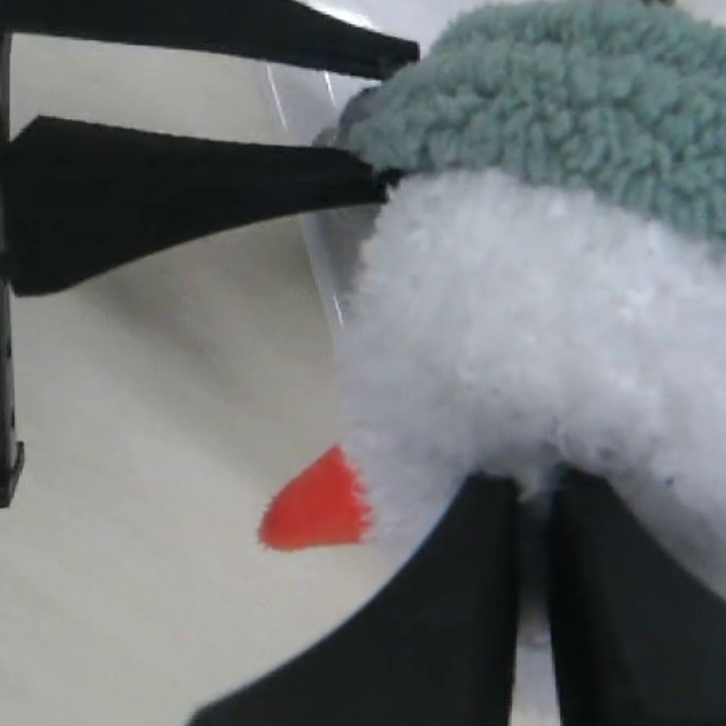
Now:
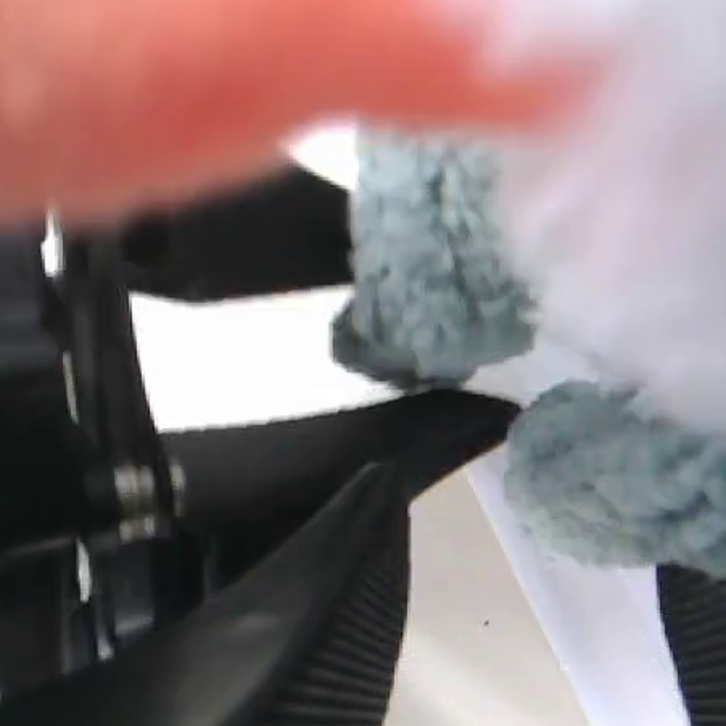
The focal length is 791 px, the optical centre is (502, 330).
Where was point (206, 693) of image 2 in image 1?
on the gripper
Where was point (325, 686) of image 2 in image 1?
on the gripper
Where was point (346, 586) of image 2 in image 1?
on the gripper
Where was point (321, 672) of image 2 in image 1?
on the gripper
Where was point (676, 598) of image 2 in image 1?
on the gripper
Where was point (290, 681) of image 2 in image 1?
on the gripper
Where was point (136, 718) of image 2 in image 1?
on the gripper
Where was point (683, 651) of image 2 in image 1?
on the gripper
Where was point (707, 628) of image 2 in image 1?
on the gripper
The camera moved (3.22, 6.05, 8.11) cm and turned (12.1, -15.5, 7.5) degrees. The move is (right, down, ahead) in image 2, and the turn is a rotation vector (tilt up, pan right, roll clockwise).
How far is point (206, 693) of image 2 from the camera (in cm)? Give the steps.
Same point in image 1: it moves with the camera, so can't triangulate
Depth by eye ~ 5.9 cm
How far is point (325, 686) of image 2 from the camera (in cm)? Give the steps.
Same point in image 1: it moves with the camera, so can't triangulate
Depth by eye ~ 7.5 cm
